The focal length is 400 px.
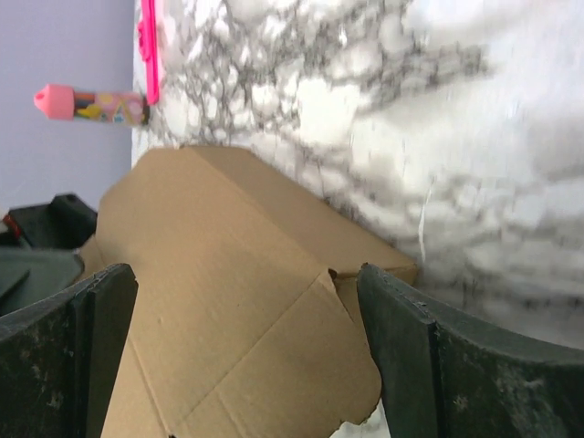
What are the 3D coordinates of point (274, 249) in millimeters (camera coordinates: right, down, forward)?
(-8, 14, 180)

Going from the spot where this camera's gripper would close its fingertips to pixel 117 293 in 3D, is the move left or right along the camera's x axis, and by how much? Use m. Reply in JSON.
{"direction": "left", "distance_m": 0.040}

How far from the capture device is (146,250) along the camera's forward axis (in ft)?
0.750

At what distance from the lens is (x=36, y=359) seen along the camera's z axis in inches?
3.13

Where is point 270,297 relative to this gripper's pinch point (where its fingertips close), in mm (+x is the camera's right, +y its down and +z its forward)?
(9, 13, 16)

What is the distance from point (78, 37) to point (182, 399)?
1.982 ft

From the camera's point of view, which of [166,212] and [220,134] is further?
[220,134]

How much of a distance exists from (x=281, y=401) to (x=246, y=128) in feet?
0.730

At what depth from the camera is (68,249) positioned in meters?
0.308

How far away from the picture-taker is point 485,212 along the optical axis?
163 mm

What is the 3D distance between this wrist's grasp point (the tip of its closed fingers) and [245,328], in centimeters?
2.8

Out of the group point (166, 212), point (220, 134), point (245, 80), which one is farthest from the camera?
point (220, 134)

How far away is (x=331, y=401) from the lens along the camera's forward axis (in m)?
0.133

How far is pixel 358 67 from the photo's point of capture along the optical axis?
214 millimetres

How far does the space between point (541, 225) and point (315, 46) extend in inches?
6.30

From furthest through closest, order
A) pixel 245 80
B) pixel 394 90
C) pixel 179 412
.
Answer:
1. pixel 245 80
2. pixel 394 90
3. pixel 179 412

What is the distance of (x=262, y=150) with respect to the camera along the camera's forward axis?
0.294 m

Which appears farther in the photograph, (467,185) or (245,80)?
(245,80)

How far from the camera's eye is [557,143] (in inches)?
5.61

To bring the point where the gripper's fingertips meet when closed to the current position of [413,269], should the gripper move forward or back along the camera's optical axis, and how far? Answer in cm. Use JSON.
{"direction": "forward", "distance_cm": 3.9}

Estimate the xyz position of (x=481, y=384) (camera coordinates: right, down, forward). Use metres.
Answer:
(0.032, 0.028, 0.069)

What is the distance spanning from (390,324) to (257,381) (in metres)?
0.059

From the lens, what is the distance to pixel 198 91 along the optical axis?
385 millimetres

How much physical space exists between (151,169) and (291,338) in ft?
0.614

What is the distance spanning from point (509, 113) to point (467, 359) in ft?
0.378

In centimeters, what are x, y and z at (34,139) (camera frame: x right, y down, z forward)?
(-38.9, -12.1, 56.3)

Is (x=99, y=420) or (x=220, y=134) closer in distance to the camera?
(x=99, y=420)
